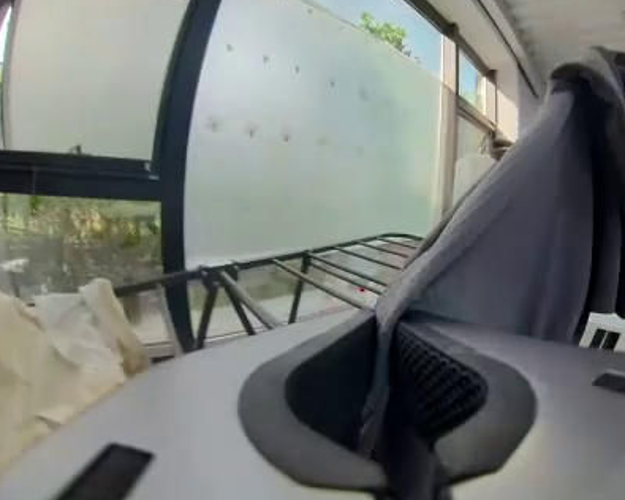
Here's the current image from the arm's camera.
[request] Tell me how far into the scene the spot at pixel (200, 19) sits, measured from the camera.
[reply] 58.2 centimetres
[request] Report the point-to-point distance between the spot at pixel (291, 198) and the spot at pixel (200, 19).
[reply] 77.6 centimetres
[request] distance from camera to the spot at pixel (215, 108)?
[reply] 80.4 centimetres
[request] Depth reading at the spot at pixel (347, 62)?
[reply] 96.4 centimetres
[request] The spot at pixel (178, 269) — depth?
[reply] 80.7 centimetres
[request] whether the spot at pixel (291, 198) is farther from the viewer than the spot at pixel (246, 128)
Write 1 for yes and 0 for no.
[reply] 1
[request] What distance separates the spot at pixel (421, 57) from the camera?
[reply] 117.6 centimetres
[request] Find the real distance, not the image one, between the spot at pixel (421, 57) and the spot at pixel (215, 108).
[reply] 140.4 centimetres
